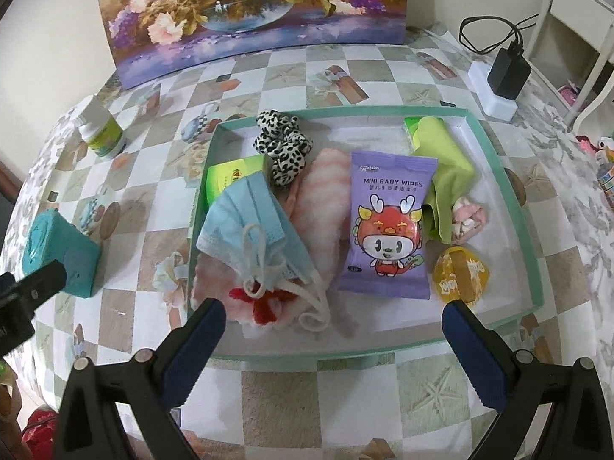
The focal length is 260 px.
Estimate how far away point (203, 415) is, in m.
0.157
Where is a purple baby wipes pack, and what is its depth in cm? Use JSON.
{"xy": [387, 226], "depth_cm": 16.9}
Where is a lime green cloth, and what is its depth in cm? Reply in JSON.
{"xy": [443, 175], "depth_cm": 19.8}
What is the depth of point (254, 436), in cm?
15.1
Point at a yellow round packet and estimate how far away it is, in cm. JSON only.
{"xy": [459, 275], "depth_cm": 19.1}
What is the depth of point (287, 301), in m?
0.188
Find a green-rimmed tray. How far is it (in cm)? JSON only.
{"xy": [519, 222], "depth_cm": 20.6}
